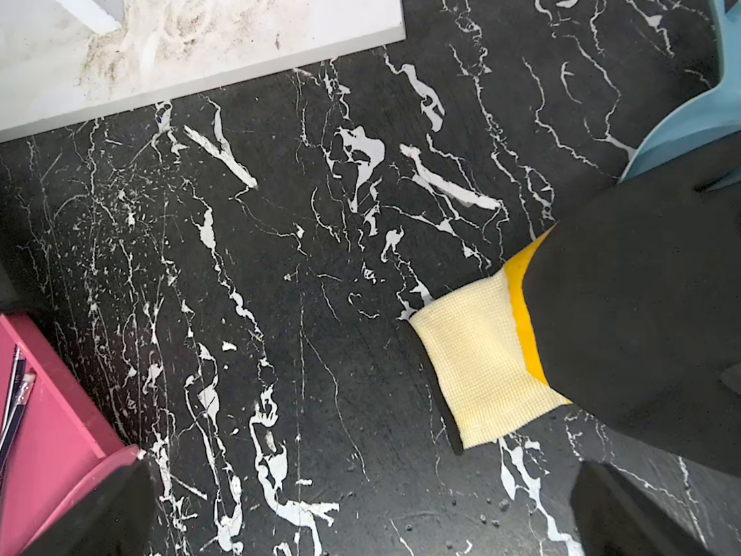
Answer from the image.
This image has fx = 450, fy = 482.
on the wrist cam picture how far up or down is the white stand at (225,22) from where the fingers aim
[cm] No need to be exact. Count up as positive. 7
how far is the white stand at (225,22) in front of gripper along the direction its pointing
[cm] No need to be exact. 31
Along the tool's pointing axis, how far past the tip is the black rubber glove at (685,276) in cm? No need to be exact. 13
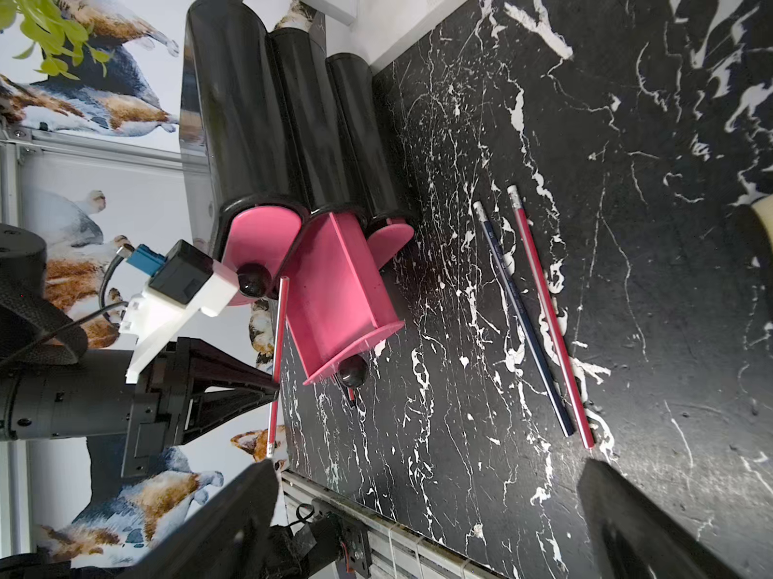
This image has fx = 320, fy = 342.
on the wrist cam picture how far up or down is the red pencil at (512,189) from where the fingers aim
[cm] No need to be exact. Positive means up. 4
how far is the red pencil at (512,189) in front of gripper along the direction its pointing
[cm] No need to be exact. 20
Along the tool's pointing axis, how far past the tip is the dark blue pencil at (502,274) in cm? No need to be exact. 18
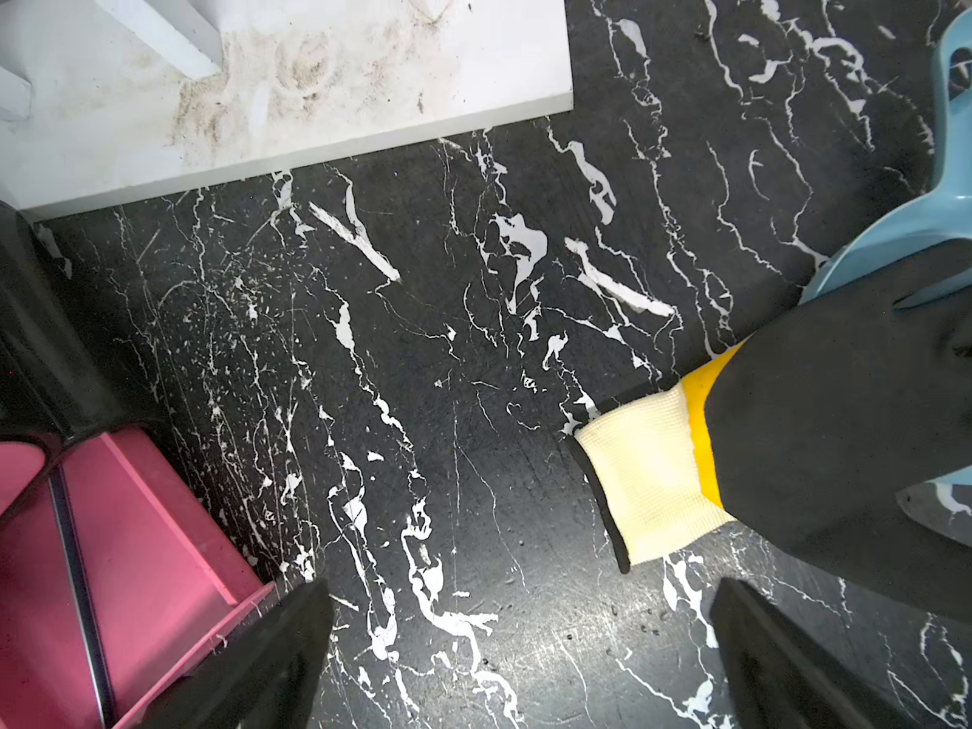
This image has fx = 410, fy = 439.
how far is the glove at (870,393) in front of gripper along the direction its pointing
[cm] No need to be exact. 10
